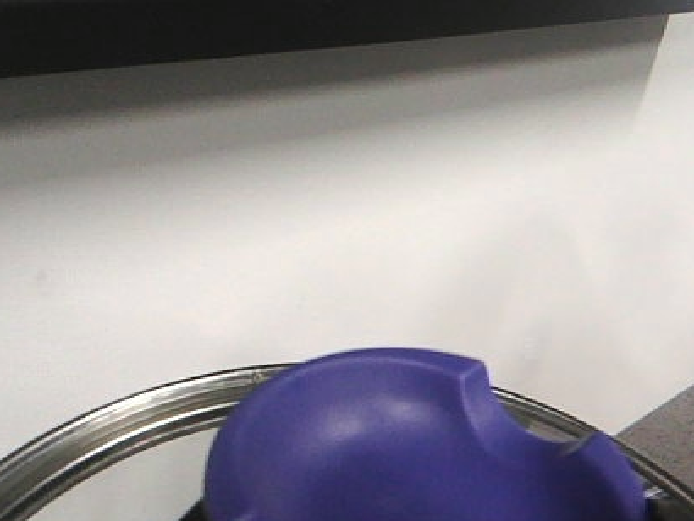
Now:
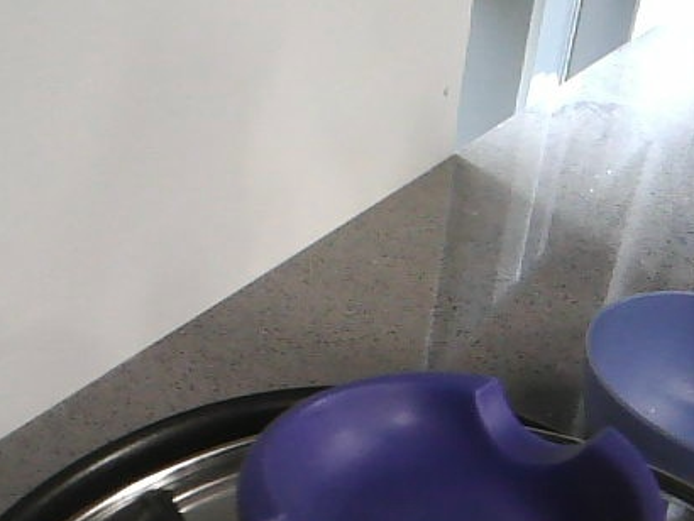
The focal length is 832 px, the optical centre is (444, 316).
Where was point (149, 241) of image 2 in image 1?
[619, 361]
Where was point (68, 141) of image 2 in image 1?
[590, 290]
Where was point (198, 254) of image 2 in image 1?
[645, 372]
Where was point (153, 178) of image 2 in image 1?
[629, 315]
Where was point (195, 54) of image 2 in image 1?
[668, 226]
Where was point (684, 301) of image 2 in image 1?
out of view
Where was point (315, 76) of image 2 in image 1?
out of view
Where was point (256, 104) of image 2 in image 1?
out of view
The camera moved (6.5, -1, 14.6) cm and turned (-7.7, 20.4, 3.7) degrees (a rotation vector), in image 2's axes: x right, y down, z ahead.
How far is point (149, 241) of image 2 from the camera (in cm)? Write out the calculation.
Same point in image 1: (619, 361)
Lens distortion: small
Without the rotation = (619, 361) rotated by (7.7, -20.4, -3.7) degrees = (318, 246)
Parallax in x = 318 - 149 = 169 px
Pixels from centre = 318 - 444 = -126 px
Depth = (focal length * move right - pixels from centre * move ahead) / parallax = (832 * 6.5 - (-126) * 14.6) / 169 = (5408 - (-1839.6)) / 169 = 7247.6 / 169 = 42.9 cm
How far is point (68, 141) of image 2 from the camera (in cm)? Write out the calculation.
Same point in image 1: (590, 290)
Lens distortion: small
Without the rotation = (590, 290) rotated by (7.7, -20.4, -3.7) degrees = (285, 176)
Parallax in x = 285 - 68 = 217 px
Pixels from centre = 285 - 444 = -159 px
Depth = (focal length * move right - pixels from centre * move ahead) / parallax = (832 * 6.5 - (-159) * 14.6) / 217 = (5408 - (-2321.4)) / 217 = 7729.4 / 217 = 35.6 cm
